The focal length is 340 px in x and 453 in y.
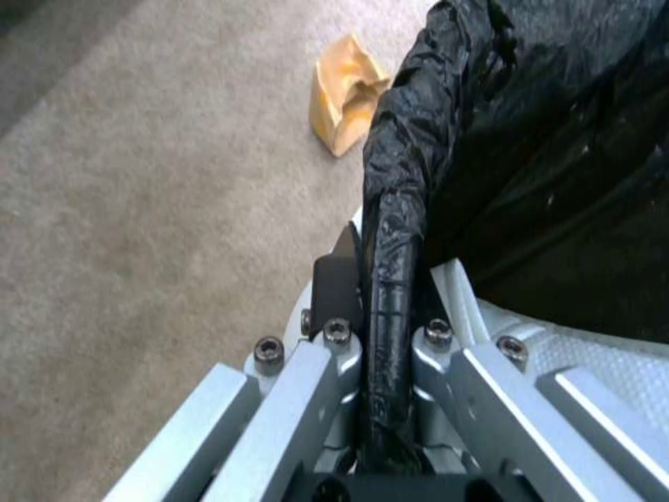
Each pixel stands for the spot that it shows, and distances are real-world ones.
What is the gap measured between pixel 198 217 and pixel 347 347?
17.83 inches

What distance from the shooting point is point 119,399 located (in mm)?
390

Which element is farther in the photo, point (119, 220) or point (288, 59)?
point (288, 59)

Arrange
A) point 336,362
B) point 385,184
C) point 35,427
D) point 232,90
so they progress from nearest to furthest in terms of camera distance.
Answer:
1. point 336,362
2. point 385,184
3. point 35,427
4. point 232,90

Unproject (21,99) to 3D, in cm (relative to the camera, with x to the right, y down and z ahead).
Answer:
(-47.6, -17.3, 52.0)

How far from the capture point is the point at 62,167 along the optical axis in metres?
0.488

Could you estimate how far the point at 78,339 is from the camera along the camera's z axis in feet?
1.328

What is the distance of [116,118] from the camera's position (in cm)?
53.9

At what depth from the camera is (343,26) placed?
0.750 m

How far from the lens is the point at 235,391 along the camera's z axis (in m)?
0.079

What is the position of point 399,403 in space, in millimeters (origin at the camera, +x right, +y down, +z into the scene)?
(18, 31, 92)

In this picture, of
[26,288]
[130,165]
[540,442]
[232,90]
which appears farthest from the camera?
[232,90]

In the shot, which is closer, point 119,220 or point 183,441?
point 183,441

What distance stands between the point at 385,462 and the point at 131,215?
0.497m

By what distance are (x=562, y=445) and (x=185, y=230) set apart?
1.631ft

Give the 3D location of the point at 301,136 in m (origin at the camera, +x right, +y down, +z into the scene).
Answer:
(-0.057, -0.150, 0.600)

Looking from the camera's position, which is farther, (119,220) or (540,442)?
(119,220)

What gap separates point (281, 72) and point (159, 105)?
0.222 m

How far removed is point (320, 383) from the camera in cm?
8.1

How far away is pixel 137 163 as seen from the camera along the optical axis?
514 mm

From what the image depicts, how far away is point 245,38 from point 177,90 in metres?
0.167

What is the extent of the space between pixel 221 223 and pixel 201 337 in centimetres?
13.2

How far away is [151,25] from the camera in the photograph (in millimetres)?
636
